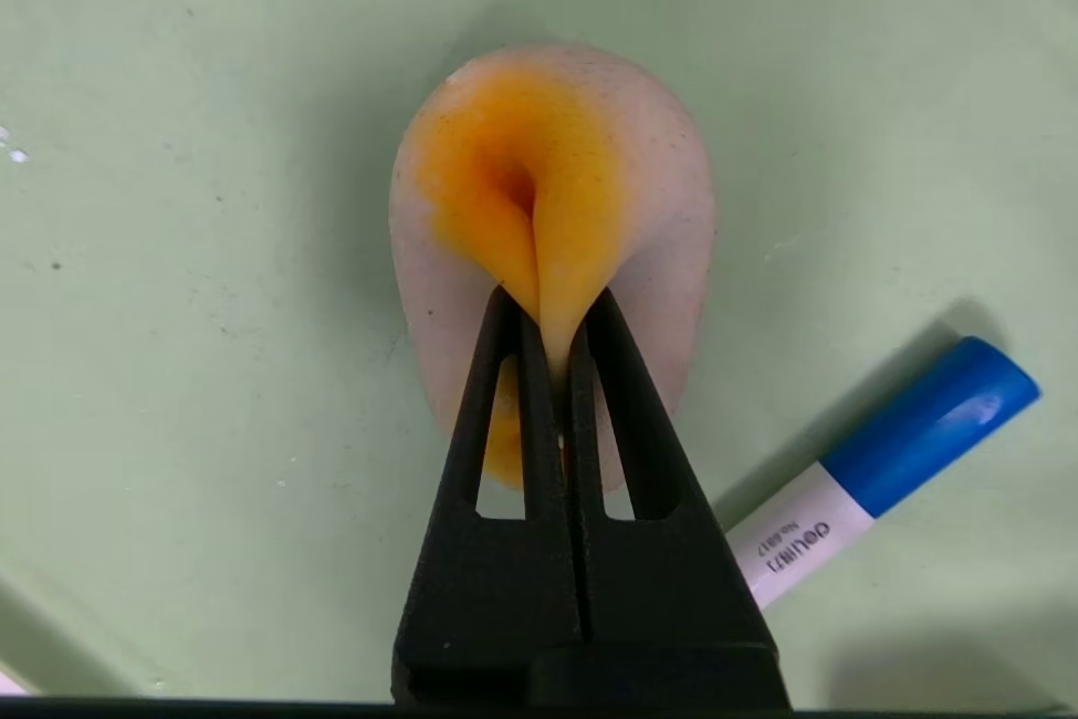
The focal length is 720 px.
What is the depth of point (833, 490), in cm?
14.1
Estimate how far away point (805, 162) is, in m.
0.14
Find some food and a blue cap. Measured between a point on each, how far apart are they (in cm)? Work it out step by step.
Food: pixel (551, 175), depth ≈ 11.4 cm
Blue cap: pixel (974, 391), depth ≈ 13.4 cm
Gap across the image ≈ 8.9 cm
Depth gap = 13.4 - 11.4 = 2.0 cm
Total distance = sqrt(gap across the image^2 + depth gap^2) = sqrt(8.9^2 + 2.0^2) = 9.1 cm
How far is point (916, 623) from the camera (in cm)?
15.8
